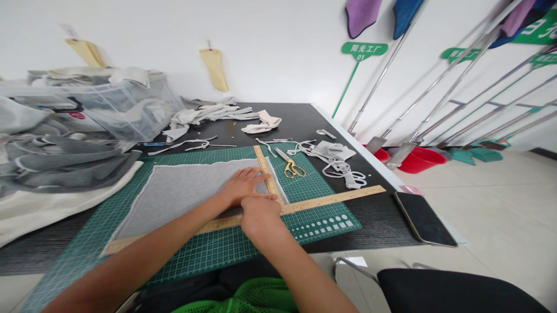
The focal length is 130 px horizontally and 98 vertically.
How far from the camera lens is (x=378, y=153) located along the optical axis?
1474 mm

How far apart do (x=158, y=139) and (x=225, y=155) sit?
0.368 metres

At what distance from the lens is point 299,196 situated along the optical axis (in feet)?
1.256

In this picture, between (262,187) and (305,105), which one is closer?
(262,187)

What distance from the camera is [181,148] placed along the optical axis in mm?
561

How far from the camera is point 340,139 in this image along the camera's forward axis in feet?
2.210

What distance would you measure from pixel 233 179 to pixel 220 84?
1030 millimetres

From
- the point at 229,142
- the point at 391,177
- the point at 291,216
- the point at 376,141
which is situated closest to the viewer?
the point at 291,216

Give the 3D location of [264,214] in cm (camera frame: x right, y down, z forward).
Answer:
(-2.0, 14.1, 24.2)

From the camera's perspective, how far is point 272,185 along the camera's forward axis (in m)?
0.403

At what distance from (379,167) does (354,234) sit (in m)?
0.352

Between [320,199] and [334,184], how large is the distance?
0.095m

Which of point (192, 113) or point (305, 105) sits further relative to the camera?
point (305, 105)

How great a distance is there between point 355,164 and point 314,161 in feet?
0.552

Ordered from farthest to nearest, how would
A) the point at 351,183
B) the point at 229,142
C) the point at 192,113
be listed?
the point at 192,113 > the point at 229,142 > the point at 351,183

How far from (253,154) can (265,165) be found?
0.093 m

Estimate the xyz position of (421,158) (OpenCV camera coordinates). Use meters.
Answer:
(1.591, 0.046, 1.449)

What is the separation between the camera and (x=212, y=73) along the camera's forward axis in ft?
3.101

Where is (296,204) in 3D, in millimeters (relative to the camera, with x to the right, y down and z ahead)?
(56, 173, 353)

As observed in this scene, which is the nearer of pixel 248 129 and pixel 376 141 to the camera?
pixel 248 129

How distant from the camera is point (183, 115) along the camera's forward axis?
0.721 m

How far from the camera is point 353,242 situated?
0.962 ft

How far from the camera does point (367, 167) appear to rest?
0.511 meters
